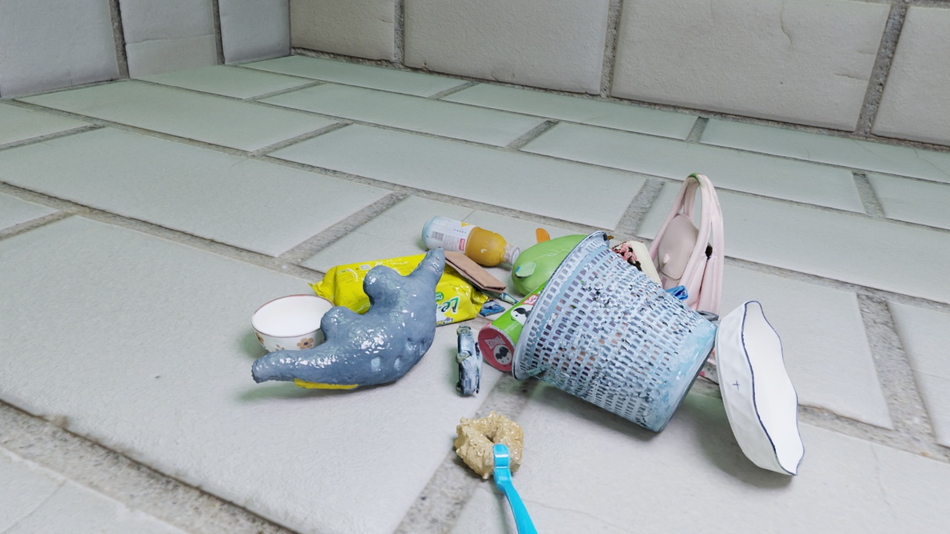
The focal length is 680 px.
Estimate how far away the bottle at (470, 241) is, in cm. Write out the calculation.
Endpoints: (423, 228), (518, 257)
Physical size ~ 18.6 cm
Size in the image = sqrt((518 - 423)**2 + (257 - 228)**2) = 99 px
Depth = focal length * physical size / size in the image = 680 * 18.6 / 99 = 127.8 cm
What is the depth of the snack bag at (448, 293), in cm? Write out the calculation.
Endpoints: (323, 275), (488, 299)
Physical size ~ 26.3 cm
Size in the image = sqrt((488 - 323)**2 + (299 - 275)**2) = 167 px
Depth = focal length * physical size / size in the image = 680 * 26.3 / 167 = 107.1 cm
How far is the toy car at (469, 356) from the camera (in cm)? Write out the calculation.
Endpoints: (469, 326), (469, 396)
Physical size ~ 9.5 cm
Size in the image = 396 - 326 = 70 px
Depth = focal length * physical size / size in the image = 680 * 9.5 / 70 = 92.3 cm
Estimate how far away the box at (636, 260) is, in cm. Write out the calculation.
Endpoints: (611, 246), (661, 284)
Physical size ~ 9.6 cm
Size in the image = sqrt((661 - 611)**2 + (284 - 246)**2) = 63 px
Depth = focal length * physical size / size in the image = 680 * 9.6 / 63 = 103.6 cm
